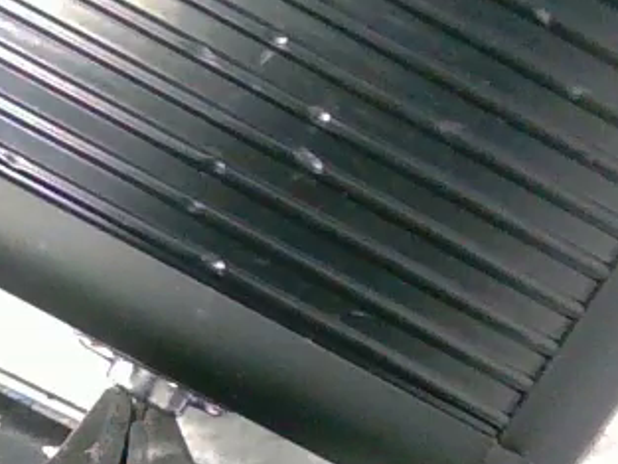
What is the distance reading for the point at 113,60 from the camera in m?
0.094

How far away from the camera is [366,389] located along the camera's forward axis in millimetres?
100

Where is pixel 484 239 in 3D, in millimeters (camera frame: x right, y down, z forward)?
(19, 1, 99)

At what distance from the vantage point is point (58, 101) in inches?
3.70

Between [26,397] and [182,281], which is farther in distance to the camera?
[26,397]

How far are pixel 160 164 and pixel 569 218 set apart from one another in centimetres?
4.5

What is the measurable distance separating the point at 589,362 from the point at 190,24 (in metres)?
0.059

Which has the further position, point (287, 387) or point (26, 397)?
point (26, 397)

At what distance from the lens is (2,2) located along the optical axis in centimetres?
9.2

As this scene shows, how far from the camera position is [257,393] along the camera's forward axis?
10.1cm

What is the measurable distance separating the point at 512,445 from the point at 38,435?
10.0cm

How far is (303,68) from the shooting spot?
0.095m

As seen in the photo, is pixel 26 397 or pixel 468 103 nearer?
pixel 468 103

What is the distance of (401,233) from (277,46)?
0.081 feet

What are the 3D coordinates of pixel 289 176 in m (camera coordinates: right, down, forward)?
(-0.003, -0.006, 0.097)

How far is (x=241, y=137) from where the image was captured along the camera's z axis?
9.6 cm

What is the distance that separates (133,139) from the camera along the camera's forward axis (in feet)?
0.311

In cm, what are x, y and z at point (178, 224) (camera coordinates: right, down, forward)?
(-1.5, -0.1, 9.6)

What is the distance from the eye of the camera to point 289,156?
96 millimetres
